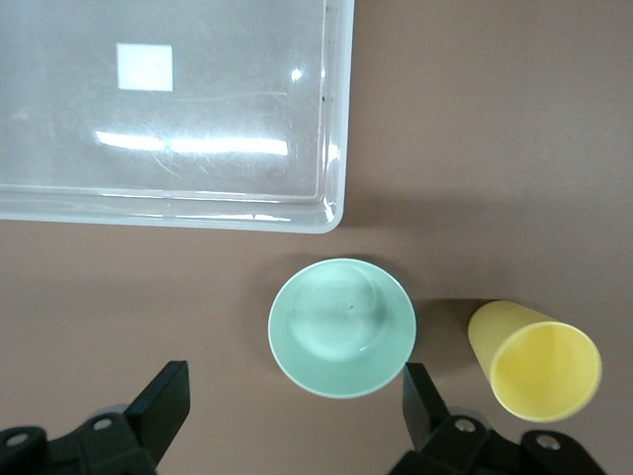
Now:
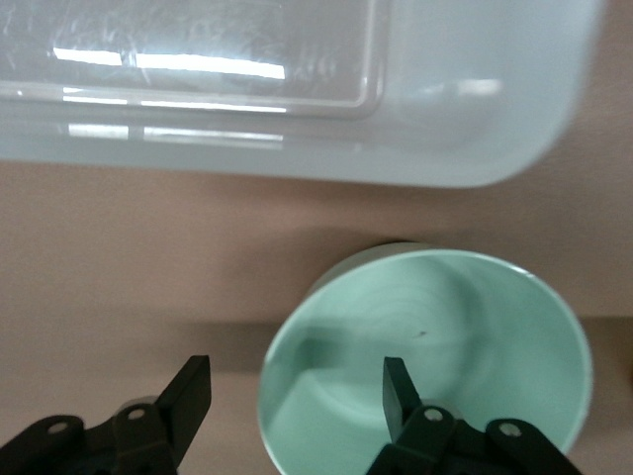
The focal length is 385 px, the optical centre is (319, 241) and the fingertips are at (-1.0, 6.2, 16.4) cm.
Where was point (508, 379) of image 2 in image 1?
[394, 329]
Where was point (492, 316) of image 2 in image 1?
[384, 296]
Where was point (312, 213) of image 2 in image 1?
[293, 246]
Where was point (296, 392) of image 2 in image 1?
[287, 336]
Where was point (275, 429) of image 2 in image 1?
[279, 354]
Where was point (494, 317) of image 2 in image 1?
[385, 297]
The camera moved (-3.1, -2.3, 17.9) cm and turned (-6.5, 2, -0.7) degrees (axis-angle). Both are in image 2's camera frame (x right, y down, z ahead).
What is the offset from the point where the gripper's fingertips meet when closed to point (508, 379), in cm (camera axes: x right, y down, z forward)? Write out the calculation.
Match in image 1: (394, 329)
Lens distortion: small
Without the rotation = (394, 329) rotated by (6.5, -2, 0.7) degrees = (378, 284)
Disparity in x = 378 - 508 = -130 px
Pixels from centre = 378 - 319 = 59 px
Depth = (focal length · move right - pixels from centre · move ahead) / disparity = (385 · (-3.1) - 59 · 17.9) / (-130) = (-1193.5 - 1056.1) / (-130) = -2249.6 / (-130) = 17.3 cm
Right of the camera = (x - centre x) · depth / focal length = (508 - 319) · 17.3 / 385 = 8.5 cm
Down from the camera = (y - centre y) · depth / focal length = (379 - 241) · 17.3 / 385 = 6.2 cm
Offset = (right, down, depth) - fingertips = (8.5, 6.2, 17.3) - (-1.0, 6.2, 16.4) = (9.5, 0.0, 0.9) cm
Would the fingertips close on that exact spot? no
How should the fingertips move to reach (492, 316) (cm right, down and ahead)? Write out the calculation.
Match in image 1: (384, 296)
Lens distortion: small
Without the rotation = (384, 296) rotated by (6.5, -2, 0.7) degrees = (369, 252)
Disparity in x = 369 - 492 = -123 px
Pixels from centre = 369 - 319 = 50 px
Depth = (focal length · move right - pixels from centre · move ahead) / disparity = (385 · (-3.1) - 50 · 17.9) / (-123) = (-1193.5 - 895) / (-123) = -2088.5 / (-123) = 17.0 cm
Right of the camera = (x - centre x) · depth / focal length = (492 - 319) · 17.0 / 385 = 7.6 cm
Down from the camera = (y - centre y) · depth / focal length = (316 - 241) · 17.0 / 385 = 3.3 cm
Offset = (right, down, depth) - fingertips = (7.6, 3.3, 17.0) - (-1.0, 6.2, 16.4) = (8.6, -2.9, 0.6) cm
Would the fingertips close on that exact spot? no
